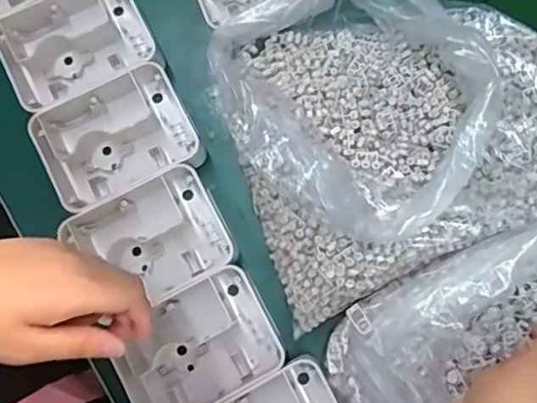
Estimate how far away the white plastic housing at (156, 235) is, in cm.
48.9
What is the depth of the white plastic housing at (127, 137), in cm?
50.4
